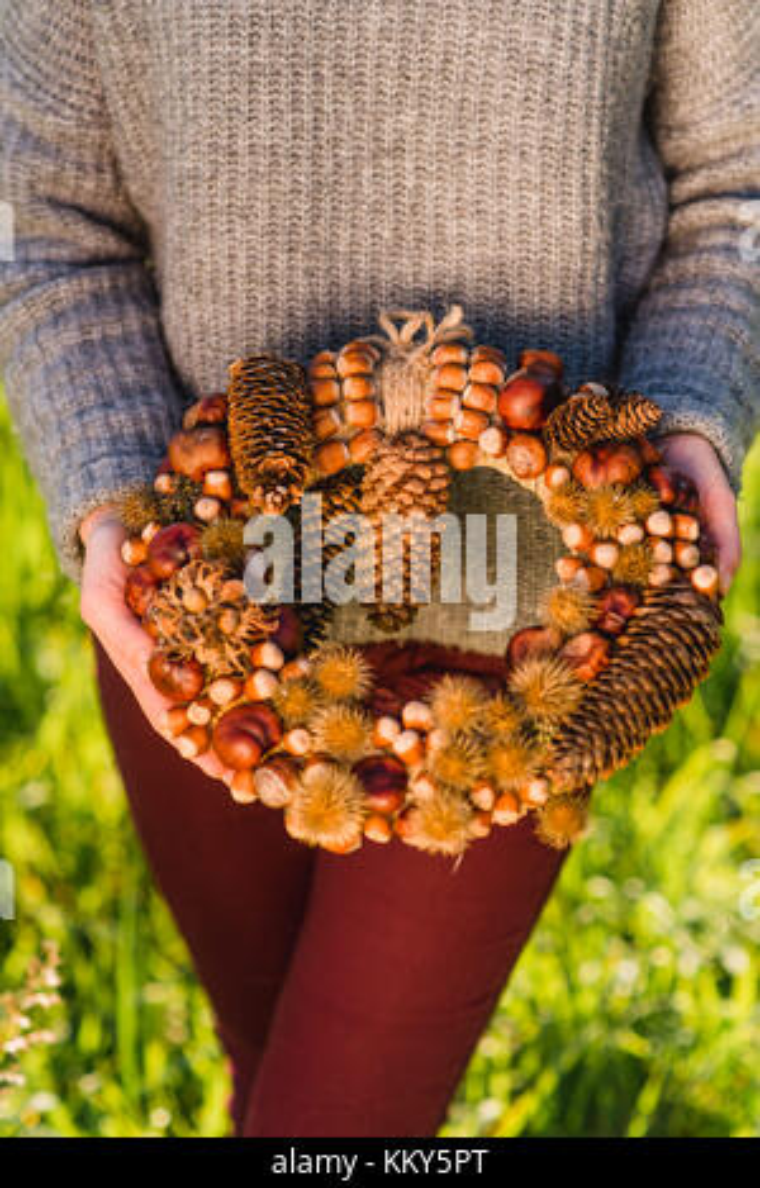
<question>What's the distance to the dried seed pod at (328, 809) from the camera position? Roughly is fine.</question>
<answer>Around 89 centimeters</answer>
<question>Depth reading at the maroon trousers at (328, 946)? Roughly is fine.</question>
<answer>Around 109 centimeters</answer>
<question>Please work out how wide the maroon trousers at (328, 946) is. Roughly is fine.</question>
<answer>Around 34 centimeters</answer>
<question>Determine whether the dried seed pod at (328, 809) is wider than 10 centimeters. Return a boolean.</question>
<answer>False</answer>
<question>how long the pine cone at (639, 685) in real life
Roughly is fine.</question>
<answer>Around 13 centimeters</answer>
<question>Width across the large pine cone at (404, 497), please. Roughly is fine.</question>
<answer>Around 4 centimeters</answer>
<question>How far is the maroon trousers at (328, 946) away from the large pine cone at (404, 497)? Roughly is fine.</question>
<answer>Around 31 centimeters</answer>
